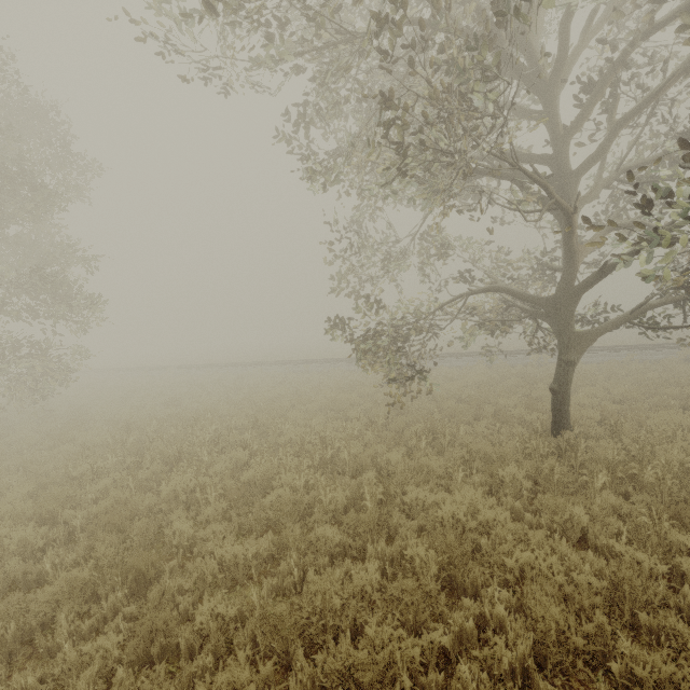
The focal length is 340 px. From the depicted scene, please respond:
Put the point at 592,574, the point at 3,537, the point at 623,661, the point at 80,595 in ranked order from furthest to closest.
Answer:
1. the point at 3,537
2. the point at 80,595
3. the point at 592,574
4. the point at 623,661

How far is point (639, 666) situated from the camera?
3158mm

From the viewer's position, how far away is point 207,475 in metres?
7.95

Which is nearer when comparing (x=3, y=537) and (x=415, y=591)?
(x=415, y=591)

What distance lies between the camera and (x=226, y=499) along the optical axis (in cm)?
660

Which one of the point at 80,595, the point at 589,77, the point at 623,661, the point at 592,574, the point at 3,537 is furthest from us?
the point at 589,77

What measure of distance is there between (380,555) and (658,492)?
4.89 meters

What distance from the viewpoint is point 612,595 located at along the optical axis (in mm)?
3830

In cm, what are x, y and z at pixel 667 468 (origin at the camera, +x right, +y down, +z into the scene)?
(581, 222, 620)

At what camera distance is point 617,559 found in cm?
454

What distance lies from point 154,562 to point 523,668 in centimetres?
454

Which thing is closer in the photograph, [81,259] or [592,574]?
[592,574]

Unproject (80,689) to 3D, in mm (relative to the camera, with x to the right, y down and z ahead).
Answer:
(-2496, 3249, 3254)

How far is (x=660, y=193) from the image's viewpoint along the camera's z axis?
4000 mm

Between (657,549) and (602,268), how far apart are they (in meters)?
4.88

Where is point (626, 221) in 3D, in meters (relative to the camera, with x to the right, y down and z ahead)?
(6.98, -3.06, 8.55)

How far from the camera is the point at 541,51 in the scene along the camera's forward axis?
13.7ft

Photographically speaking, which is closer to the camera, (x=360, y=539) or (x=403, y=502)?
(x=360, y=539)

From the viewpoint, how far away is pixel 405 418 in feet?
35.1

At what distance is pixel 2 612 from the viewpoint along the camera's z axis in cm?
405

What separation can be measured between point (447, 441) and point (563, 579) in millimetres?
4519

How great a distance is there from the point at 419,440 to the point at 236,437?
5.04m
